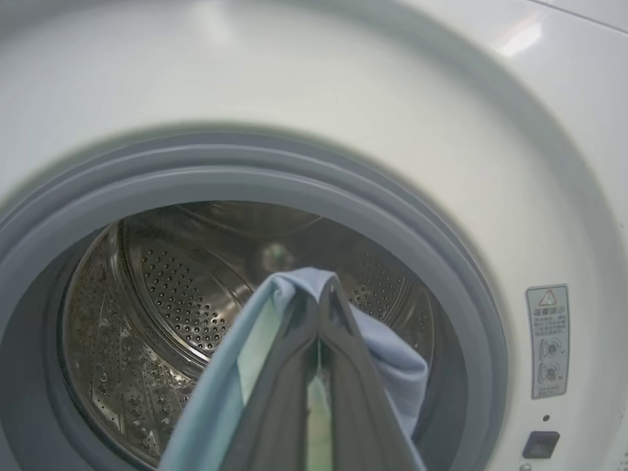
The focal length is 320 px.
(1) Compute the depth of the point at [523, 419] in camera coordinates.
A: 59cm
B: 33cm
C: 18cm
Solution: C
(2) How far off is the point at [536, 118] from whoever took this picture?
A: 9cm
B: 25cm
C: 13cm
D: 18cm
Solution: C
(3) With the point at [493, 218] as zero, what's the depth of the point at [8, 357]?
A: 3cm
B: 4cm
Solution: A
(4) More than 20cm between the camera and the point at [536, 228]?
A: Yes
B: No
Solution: B
